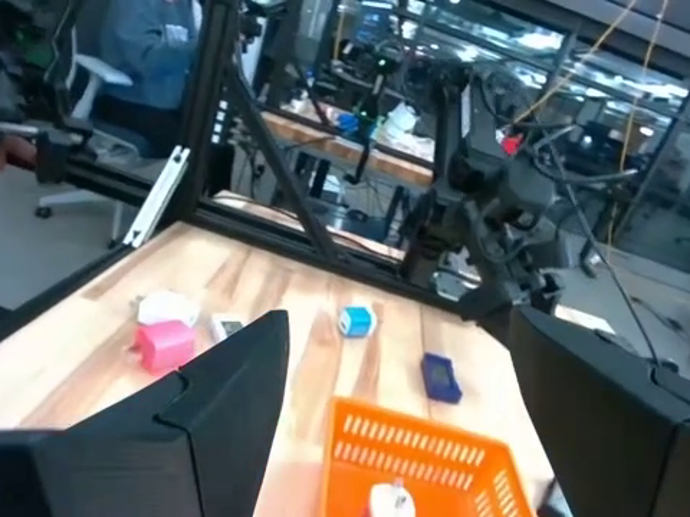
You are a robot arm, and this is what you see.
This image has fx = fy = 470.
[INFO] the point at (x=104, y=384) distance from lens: 38.2 cm.
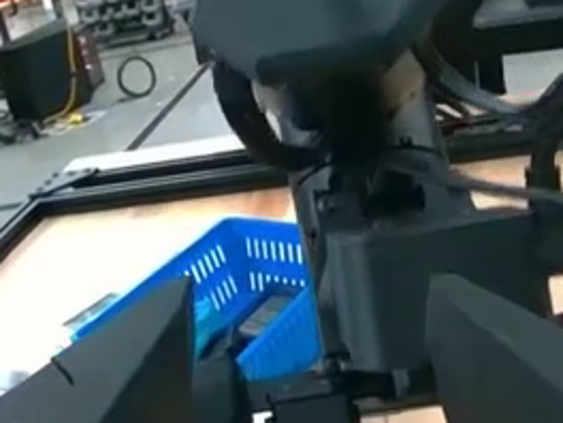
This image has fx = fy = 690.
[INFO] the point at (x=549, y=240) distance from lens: 16.4 cm.
